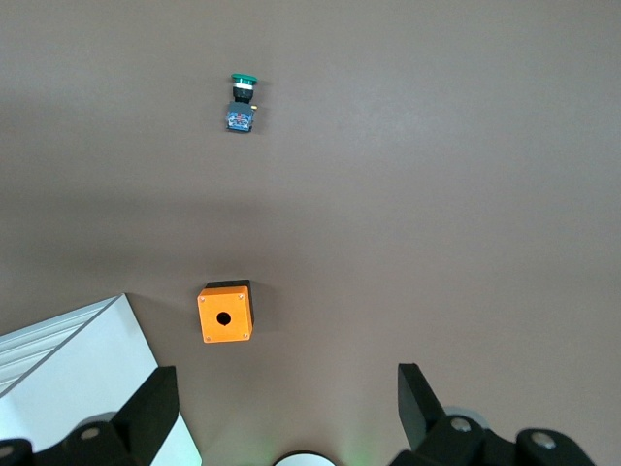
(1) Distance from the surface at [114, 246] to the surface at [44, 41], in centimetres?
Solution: 31.5 centimetres
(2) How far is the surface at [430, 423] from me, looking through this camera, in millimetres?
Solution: 113 millimetres
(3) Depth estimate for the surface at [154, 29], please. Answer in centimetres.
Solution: 54.0 centimetres
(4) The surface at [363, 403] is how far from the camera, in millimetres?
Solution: 686 millimetres
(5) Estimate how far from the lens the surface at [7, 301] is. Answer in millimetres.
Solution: 626 millimetres
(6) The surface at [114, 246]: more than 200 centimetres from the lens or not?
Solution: no
